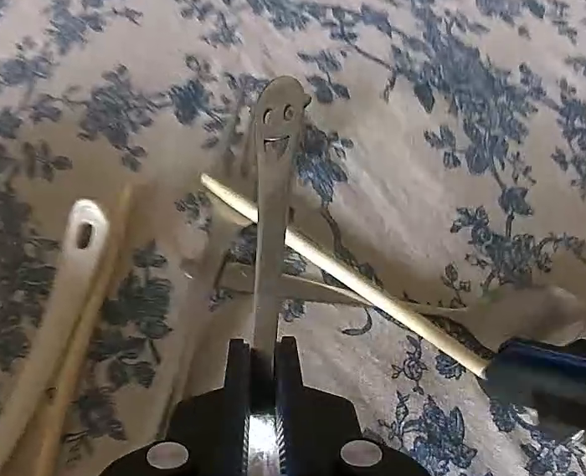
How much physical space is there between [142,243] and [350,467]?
4.95 inches

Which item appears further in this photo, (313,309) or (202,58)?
(202,58)

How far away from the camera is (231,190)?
0.192 meters

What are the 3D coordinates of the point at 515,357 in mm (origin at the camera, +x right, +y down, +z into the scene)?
(70, 38, 149)

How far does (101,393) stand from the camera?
0.153 metres

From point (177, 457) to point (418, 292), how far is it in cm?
12.1

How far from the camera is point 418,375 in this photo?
166 millimetres

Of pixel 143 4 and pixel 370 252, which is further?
pixel 143 4

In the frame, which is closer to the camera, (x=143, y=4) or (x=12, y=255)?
(x=12, y=255)

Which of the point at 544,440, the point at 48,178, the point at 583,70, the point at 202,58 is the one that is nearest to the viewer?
the point at 544,440

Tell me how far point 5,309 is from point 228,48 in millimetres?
154

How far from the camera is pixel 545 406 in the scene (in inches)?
5.30

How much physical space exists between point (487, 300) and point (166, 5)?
8.39 inches

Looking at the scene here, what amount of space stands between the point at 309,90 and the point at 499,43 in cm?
12.2

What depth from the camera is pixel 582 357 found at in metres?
0.135

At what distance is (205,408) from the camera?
0.096 meters

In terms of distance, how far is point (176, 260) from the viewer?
0.586 feet

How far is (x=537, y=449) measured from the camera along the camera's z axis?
0.155 meters

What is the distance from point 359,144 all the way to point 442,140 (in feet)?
0.127

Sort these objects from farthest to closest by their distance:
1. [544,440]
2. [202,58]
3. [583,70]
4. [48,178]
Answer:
[583,70]
[202,58]
[48,178]
[544,440]

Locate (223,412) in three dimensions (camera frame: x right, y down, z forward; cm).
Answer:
(-1.3, 3.4, 9.5)

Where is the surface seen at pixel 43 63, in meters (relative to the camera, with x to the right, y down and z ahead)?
(-0.122, -0.086, 0.222)

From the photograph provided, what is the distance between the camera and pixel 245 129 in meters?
0.210
